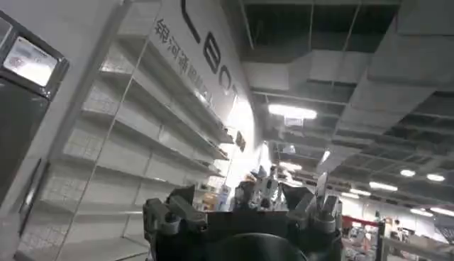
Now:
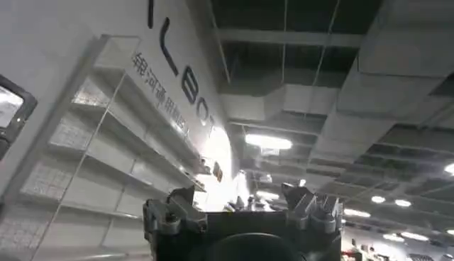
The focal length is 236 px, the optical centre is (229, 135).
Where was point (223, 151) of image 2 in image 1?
[246, 121]
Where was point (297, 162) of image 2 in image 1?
[322, 133]
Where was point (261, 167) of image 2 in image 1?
[284, 138]
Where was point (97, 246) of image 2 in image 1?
[130, 204]
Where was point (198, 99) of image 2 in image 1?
[220, 67]
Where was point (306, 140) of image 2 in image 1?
[332, 110]
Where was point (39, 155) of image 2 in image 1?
[74, 120]
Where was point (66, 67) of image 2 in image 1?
[92, 35]
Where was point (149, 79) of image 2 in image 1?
[171, 47]
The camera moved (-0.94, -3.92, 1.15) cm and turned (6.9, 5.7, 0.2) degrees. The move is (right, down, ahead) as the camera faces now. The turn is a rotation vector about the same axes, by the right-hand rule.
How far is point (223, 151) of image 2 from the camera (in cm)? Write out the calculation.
In image 1: (246, 121)
Lens distortion: small
Corrected for the turn = (246, 121) rotated by (-6.9, -5.7, -0.2) degrees = (222, 149)
Parallax in y = 149 - 151 = -2 px, too small to triangulate
Estimated depth ≈ 680.4 cm
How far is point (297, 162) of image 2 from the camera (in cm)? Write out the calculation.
In image 1: (322, 133)
Lens distortion: small
Corrected for the turn = (322, 133) rotated by (-6.9, -5.7, -0.2) degrees = (296, 161)
Parallax in x = 296 - 297 = -1 px, too small to triangulate
Estimated depth ≈ 878.0 cm
